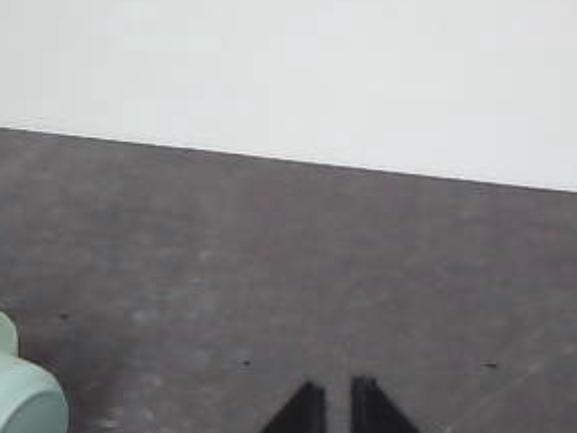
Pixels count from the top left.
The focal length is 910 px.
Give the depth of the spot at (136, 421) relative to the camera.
The spot at (136, 421) sits about 409 mm away.
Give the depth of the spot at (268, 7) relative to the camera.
The spot at (268, 7) sits about 706 mm away.
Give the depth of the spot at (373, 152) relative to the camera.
The spot at (373, 152) sits about 743 mm away.
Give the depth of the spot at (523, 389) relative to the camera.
The spot at (523, 389) sits about 454 mm away.
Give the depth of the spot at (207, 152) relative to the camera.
The spot at (207, 152) sits about 757 mm away.
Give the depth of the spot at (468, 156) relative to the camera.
The spot at (468, 156) sits about 734 mm away.
